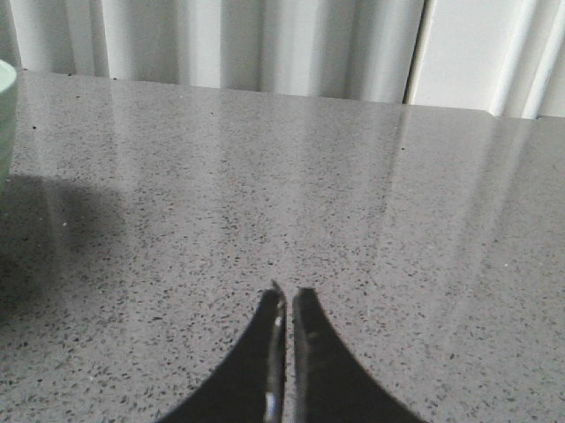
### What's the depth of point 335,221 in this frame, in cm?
I'd say 32.0 centimeters.

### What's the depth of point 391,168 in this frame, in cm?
I'd say 42.5 centimeters.

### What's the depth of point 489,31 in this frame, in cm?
I'd say 58.6 centimeters.

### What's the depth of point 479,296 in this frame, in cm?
I'd say 25.6 centimeters.

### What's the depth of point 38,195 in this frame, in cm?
I'd say 31.7 centimeters.

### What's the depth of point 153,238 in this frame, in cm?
I'd say 28.0 centimeters.

